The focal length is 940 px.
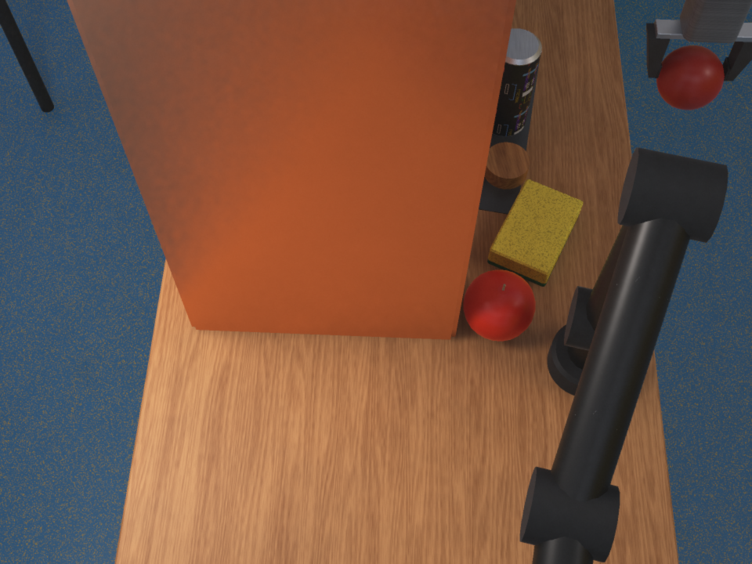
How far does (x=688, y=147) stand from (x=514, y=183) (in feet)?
3.377

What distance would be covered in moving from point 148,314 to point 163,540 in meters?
0.928

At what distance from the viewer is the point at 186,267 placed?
2.909ft

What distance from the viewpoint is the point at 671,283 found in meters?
0.681

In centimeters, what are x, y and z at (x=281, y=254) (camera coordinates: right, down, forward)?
(-8.6, -2.5, 85.9)

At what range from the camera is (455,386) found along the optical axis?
0.978 metres

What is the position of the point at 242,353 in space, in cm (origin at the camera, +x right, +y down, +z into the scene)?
(-14.1, 7.6, 99.5)

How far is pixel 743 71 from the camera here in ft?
6.805

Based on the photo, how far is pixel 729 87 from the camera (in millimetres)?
2053

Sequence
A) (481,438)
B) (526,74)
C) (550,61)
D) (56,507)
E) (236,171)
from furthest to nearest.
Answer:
(56,507) > (550,61) > (526,74) > (481,438) > (236,171)

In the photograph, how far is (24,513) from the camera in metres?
1.598

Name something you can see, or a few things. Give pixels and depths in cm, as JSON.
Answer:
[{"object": "can", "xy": [517, 82], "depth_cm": 104.2}, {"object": "cylinder", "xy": [507, 165], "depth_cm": 108.5}]

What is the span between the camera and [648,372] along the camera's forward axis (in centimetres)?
98.6

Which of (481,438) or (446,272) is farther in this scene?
(481,438)

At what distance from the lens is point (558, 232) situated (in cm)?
103.4

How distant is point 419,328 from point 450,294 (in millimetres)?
83

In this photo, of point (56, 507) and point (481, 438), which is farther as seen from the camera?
point (56, 507)

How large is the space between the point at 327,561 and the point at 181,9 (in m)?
0.535
